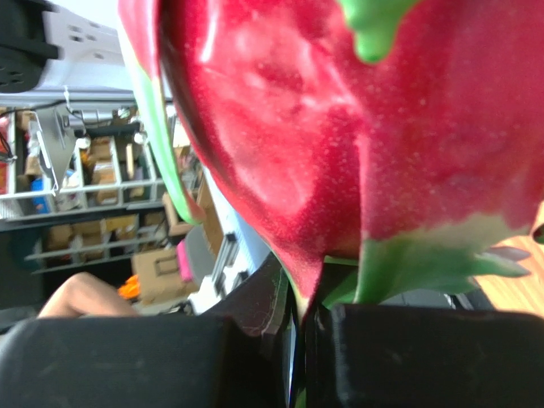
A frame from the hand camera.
Operator: Compute the depth of the surface at (455, 165) in camera coordinates. No need to be exact. Use a full sentence.
Robot: Seen from the camera, the surface at (455, 165) lies at a depth of 64 mm.
Operator: which is nearer, the surface at (351, 77) or the surface at (66, 256)
Use a full sentence.
Robot: Looking at the surface at (351, 77) and the surface at (66, 256), what sits nearer the lens is the surface at (351, 77).
Operator: How far is the surface at (112, 259) from me, looking through this camera? No need to be exact. Use a full sentence.
Robot: The camera is separated from the surface at (112, 259) by 5270 mm.
Operator: What's the distance from my viewpoint to the surface at (539, 298)? No need to be exact. Use a full sentence.
Robot: From the viewpoint of this photo, the surface at (539, 298) is 281 mm away.
Operator: Distance of the surface at (477, 184) from the lens? No need to be exact. Use a full sentence.
Robot: The range from the camera to the surface at (477, 184) is 66 mm.
Operator: What's the camera depth reading for the surface at (111, 170)? No need to be exact. Use a full sentence.
Robot: Seen from the camera, the surface at (111, 170) lies at a depth of 4780 mm.
